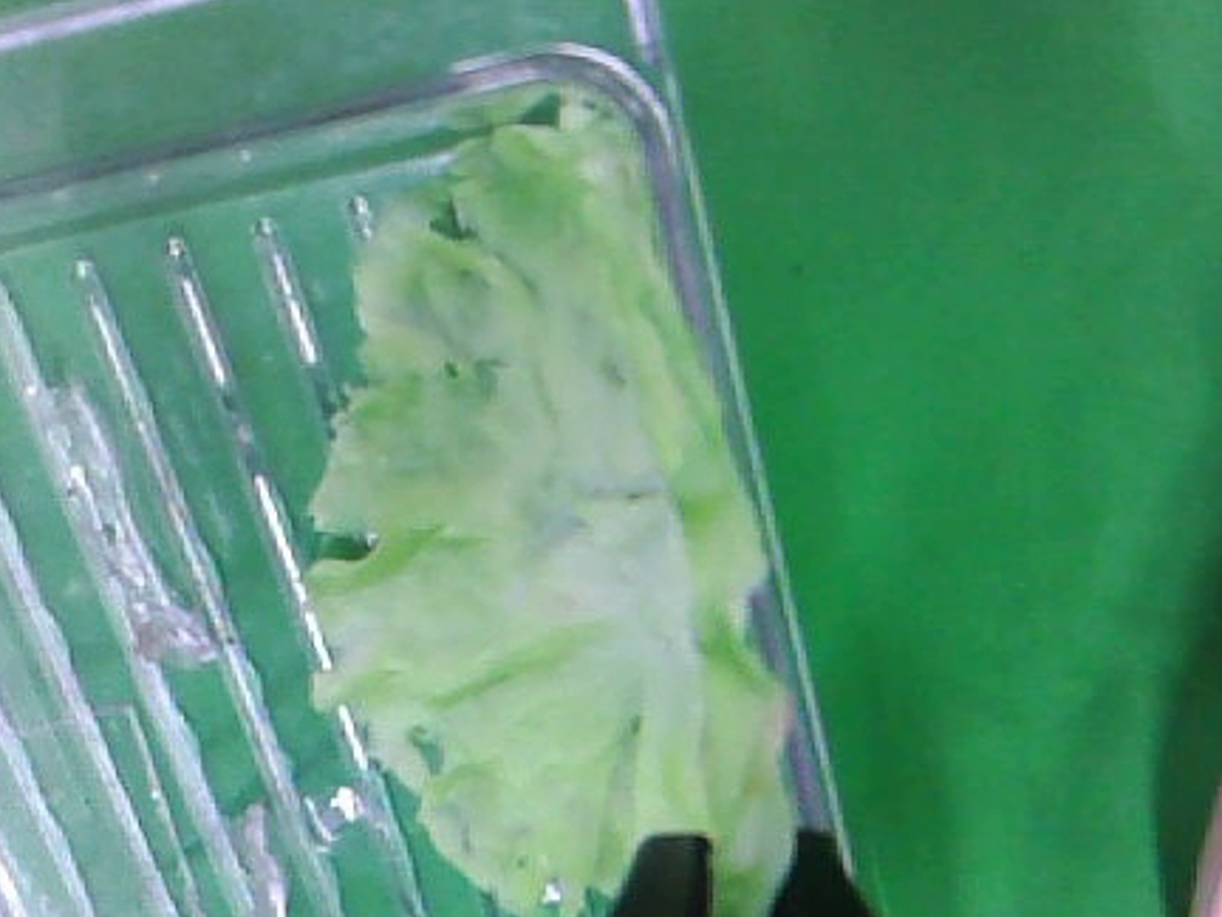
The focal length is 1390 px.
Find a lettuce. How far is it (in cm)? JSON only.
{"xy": [544, 570], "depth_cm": 17.1}
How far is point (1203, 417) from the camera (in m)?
0.169
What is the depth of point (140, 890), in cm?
19.4
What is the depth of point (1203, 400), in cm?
16.8
